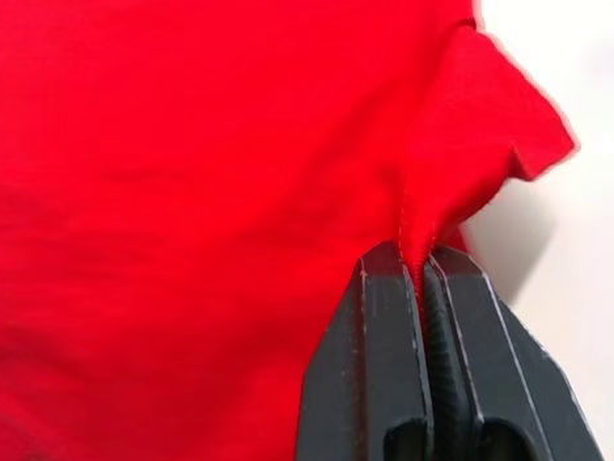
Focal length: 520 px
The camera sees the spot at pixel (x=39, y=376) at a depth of 13.0 centimeters.
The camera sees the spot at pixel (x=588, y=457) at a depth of 5.4 centimeters.
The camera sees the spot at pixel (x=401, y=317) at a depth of 6.8 centimeters.
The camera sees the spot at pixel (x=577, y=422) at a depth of 5.7 centimeters.
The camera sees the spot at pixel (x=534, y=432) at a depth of 5.6 centimeters.
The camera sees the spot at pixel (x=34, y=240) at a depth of 14.8 centimeters.
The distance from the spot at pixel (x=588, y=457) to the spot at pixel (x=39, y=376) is 12.2 centimeters.
